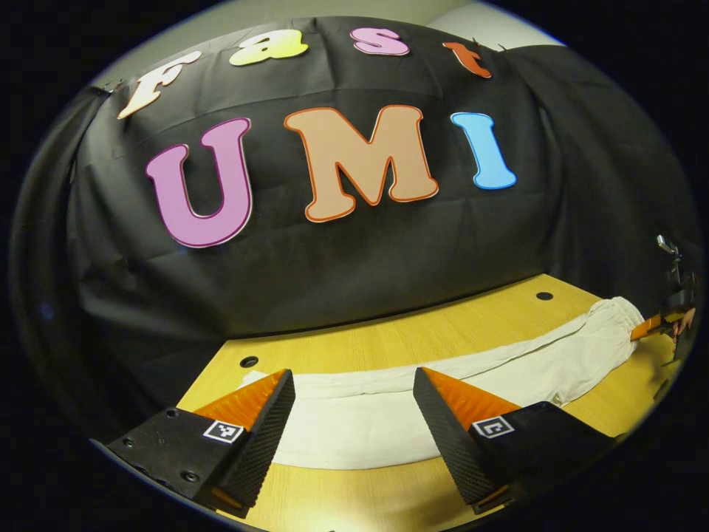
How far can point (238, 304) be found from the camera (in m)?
0.570

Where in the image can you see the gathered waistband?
(622, 314)

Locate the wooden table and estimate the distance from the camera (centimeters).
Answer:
[412,335], 55.1 centimeters

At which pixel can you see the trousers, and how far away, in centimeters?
(363, 424), 32.3 centimeters

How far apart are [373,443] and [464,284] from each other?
54.1cm

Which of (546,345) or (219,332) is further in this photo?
(219,332)

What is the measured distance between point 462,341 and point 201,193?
2.354ft

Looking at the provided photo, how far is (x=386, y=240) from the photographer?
1.891 ft

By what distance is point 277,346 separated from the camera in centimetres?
59.9

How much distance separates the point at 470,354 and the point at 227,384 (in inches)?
22.60

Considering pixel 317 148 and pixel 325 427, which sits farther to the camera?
pixel 317 148

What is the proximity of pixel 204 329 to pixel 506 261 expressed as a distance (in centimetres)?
94.9

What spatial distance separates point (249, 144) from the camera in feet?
1.389

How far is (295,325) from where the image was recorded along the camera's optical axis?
0.633 m

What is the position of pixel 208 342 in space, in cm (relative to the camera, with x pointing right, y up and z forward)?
(-44.6, -26.4, 58.9)

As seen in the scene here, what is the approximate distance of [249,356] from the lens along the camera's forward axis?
0.564 metres

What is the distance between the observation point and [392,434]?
0.936 feet

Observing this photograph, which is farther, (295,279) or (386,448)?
(295,279)

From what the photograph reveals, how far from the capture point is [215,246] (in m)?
0.496

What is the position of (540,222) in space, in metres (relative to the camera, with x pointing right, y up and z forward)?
(0.634, 0.170, 0.608)
